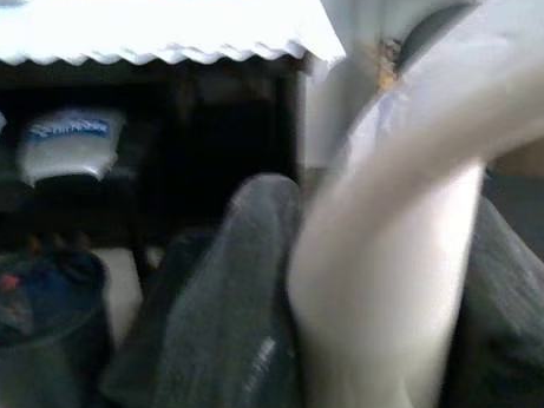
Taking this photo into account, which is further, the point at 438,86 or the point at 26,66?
the point at 26,66

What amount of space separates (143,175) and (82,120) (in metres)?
0.17

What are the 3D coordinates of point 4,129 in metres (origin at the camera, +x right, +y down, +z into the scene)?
(-0.568, -0.159, 1.016)

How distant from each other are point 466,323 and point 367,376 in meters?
0.01

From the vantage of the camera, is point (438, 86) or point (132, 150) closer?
point (438, 86)

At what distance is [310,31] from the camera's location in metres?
0.84

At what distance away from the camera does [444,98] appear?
65mm

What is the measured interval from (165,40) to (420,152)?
852 millimetres

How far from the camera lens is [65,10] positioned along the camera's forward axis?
0.82 m

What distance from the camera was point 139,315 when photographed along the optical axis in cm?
88.2

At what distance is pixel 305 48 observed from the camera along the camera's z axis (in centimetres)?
85.1

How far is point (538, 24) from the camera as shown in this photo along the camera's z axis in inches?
2.35

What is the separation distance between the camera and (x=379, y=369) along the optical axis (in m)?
0.06

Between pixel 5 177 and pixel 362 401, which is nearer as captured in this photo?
pixel 362 401

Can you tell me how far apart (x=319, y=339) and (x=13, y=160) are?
1013mm

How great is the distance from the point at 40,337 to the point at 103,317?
120mm

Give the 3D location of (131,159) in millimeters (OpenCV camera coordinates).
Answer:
(-274, -86, 935)

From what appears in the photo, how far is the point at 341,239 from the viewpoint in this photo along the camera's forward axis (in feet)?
0.23

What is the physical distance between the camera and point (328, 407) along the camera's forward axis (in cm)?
6.6

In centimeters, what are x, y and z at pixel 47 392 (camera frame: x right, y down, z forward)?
(-40.3, 33.8, 87.3)
